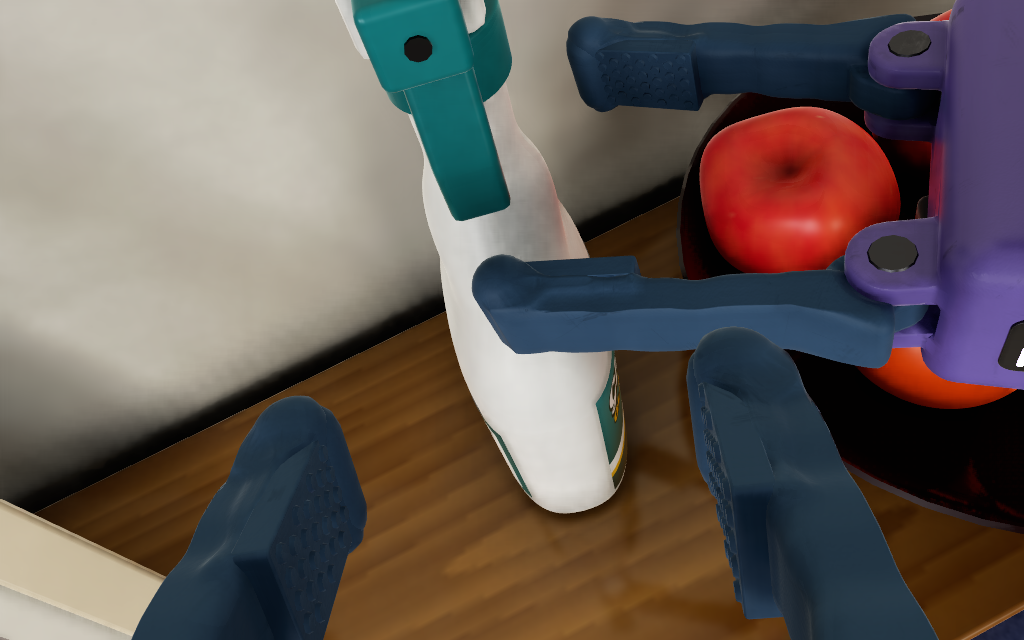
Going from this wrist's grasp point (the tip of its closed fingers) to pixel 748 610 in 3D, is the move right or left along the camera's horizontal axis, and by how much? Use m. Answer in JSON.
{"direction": "right", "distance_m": 0.030}

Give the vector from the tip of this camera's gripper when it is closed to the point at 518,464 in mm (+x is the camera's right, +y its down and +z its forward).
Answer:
(1, 35, 158)

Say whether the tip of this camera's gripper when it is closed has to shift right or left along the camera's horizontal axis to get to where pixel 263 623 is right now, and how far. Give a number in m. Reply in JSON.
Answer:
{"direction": "left", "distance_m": 0.035}

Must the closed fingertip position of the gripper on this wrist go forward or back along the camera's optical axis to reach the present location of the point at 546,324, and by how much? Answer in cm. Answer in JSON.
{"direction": "forward", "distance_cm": 4.8}

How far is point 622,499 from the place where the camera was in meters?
0.337

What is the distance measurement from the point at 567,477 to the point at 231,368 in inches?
7.94

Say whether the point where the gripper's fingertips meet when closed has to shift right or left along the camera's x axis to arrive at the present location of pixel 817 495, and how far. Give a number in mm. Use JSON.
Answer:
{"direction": "right", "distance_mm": 35}

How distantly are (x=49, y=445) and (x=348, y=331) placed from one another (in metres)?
0.159

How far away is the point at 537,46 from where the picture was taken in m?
0.324

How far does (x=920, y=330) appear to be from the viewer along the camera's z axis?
0.536 ft

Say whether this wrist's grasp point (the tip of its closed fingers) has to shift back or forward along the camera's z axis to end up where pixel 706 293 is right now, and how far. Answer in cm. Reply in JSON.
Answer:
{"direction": "forward", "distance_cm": 3.4}

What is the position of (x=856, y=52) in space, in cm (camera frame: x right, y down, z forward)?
(8.8, -6.9, 19.4)

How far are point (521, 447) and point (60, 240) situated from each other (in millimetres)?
199

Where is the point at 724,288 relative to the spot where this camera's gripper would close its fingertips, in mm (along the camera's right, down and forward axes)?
(46, -28, 33)

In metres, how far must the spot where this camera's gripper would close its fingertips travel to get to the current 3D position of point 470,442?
0.235

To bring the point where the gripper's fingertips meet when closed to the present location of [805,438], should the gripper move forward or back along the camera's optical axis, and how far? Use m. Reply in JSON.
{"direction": "back", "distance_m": 0.033}

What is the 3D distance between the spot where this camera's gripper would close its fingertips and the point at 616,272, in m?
0.059

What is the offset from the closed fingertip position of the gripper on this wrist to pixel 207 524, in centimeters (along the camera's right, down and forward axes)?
(-4.6, 0.9, -2.2)

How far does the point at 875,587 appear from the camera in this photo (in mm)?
77

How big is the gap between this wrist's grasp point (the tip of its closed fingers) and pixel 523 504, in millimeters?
219
